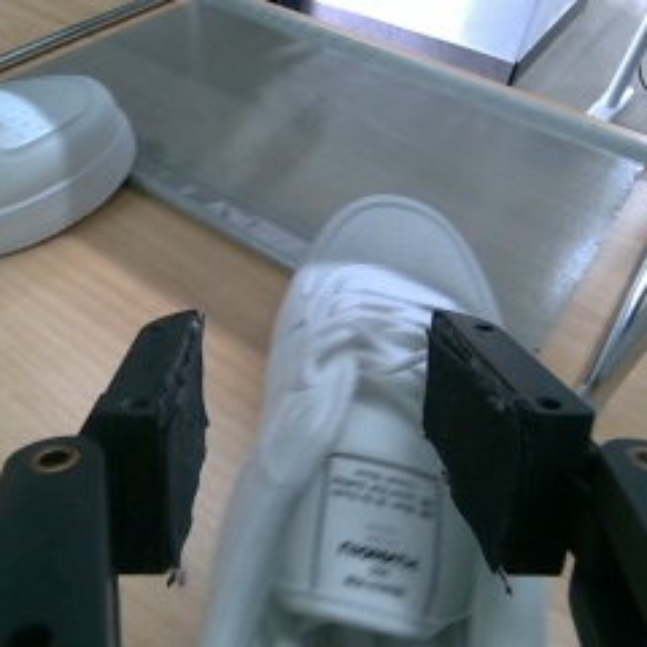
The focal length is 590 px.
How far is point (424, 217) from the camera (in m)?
0.27
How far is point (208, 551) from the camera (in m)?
0.23
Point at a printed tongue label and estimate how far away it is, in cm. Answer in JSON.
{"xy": [376, 556], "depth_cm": 15.6}
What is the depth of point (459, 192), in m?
0.38
